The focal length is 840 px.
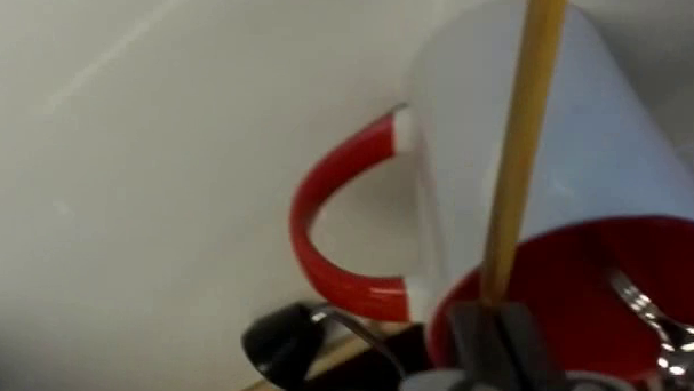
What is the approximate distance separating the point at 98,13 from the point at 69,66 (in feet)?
0.084

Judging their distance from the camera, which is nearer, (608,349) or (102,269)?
(608,349)

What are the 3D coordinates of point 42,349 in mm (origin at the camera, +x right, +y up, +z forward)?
(-153, -78, 415)

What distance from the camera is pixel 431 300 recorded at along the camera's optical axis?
24.3 centimetres

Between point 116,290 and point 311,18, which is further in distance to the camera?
point 116,290

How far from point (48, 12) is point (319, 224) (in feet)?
0.461

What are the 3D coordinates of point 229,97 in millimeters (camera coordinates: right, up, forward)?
(-43, 35, 312)

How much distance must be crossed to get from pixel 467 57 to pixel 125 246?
0.172 m

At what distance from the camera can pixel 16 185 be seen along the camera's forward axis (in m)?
0.333

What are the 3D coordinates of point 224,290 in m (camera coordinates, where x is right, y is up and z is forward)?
(-0.058, -0.045, 0.392)

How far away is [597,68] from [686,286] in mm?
75

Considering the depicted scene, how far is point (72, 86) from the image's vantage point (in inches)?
11.87

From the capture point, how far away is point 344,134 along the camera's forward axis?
1.082 ft

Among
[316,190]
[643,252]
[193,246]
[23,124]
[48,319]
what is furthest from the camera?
[48,319]

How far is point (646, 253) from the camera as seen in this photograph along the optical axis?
258 mm

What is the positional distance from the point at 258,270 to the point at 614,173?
0.197m

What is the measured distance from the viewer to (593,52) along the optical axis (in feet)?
0.930

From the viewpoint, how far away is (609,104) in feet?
0.841

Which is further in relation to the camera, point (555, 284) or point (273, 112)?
point (273, 112)

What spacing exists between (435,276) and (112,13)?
0.138 meters

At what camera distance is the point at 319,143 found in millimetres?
332

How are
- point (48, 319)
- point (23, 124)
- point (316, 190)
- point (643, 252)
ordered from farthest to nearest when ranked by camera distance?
point (48, 319) > point (23, 124) > point (316, 190) > point (643, 252)

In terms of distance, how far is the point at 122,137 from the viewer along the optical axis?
320 mm
